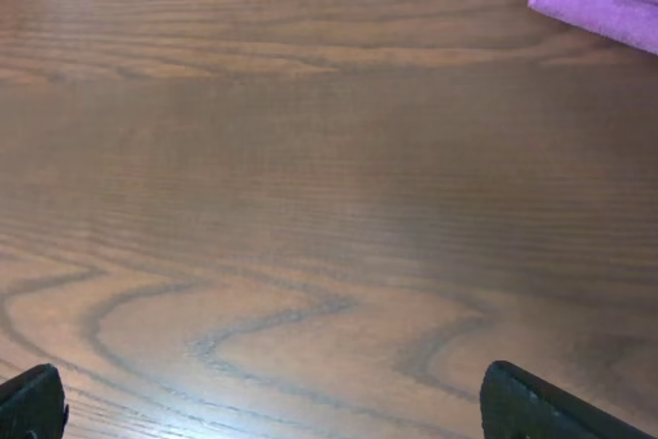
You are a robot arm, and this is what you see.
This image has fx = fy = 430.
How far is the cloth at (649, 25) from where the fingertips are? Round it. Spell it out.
thirty-three centimetres

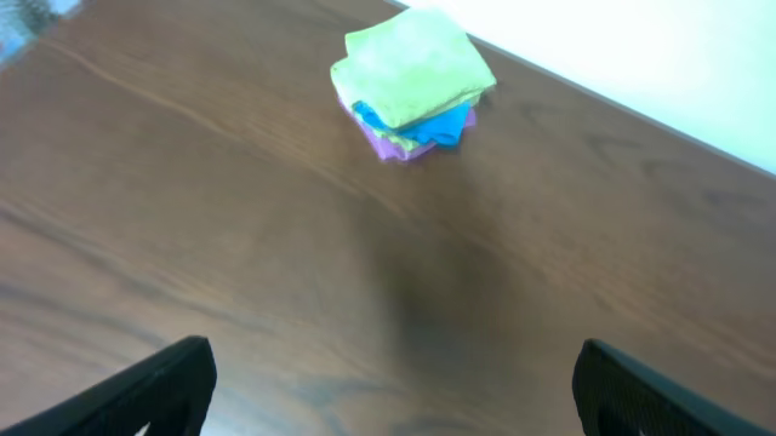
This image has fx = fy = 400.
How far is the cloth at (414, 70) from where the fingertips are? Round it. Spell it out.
forty centimetres

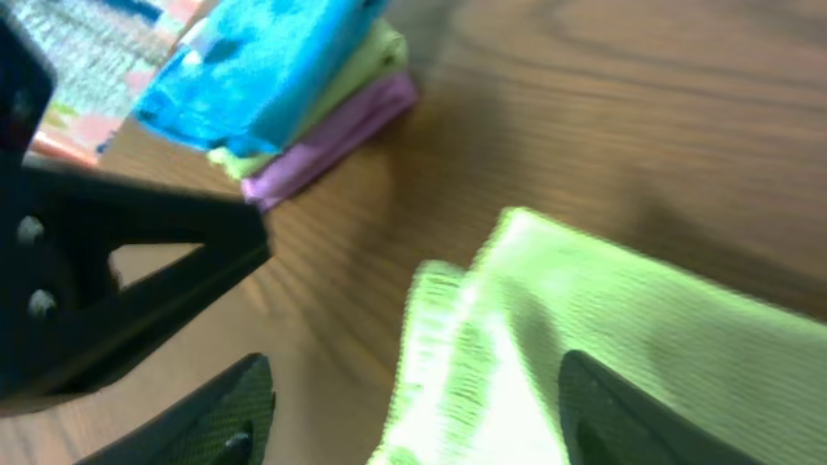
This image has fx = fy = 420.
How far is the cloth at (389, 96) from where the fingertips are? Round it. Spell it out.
twenty-three centimetres

